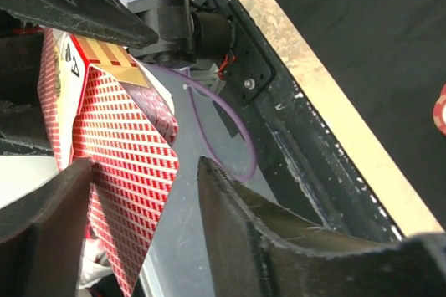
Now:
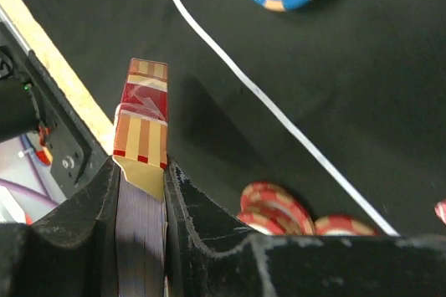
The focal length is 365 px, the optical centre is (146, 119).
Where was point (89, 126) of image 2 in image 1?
[281, 55]
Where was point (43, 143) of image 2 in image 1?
[223, 70]
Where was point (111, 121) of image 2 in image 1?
[310, 46]
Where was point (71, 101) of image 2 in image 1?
[267, 35]
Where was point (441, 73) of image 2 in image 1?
out of view
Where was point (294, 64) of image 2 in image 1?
out of view
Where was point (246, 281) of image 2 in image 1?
on the gripper
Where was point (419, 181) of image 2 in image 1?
out of view
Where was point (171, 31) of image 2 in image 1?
out of view
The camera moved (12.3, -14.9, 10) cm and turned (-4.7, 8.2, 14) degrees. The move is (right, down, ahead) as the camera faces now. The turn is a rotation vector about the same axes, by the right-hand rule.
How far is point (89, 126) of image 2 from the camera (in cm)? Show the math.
Same point in image 1: (281, 55)
Lens distortion: small
With the camera's turn undone = (281, 55) rotated by (4.7, -8.2, -14) degrees = (204, 3)
Parallax in y = 3 - 126 = -123 px
Pixels from centre = 3 - 119 = -116 px
Depth = (focal length × move down - pixels from centre × move ahead) / parallax = (365 × (-14.9) - (-116) × 10) / (-123) = (-5438.5 - (-1160)) / (-123) = -4278.5 / (-123) = 34.8 cm
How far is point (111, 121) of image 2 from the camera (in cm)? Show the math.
Same point in image 1: (310, 46)
Lens distortion: small
With the camera's turn undone = (310, 46) rotated by (4.7, -8.2, -14) degrees = (229, -12)
Parallax in y = -12 - 121 = -133 px
Pixels from centre = -12 - 119 = -131 px
Depth = (focal length × move down - pixels from centre × move ahead) / parallax = (365 × (-14.9) - (-131) × 10) / (-133) = (-5438.5 - (-1310)) / (-133) = -4128.5 / (-133) = 31.0 cm
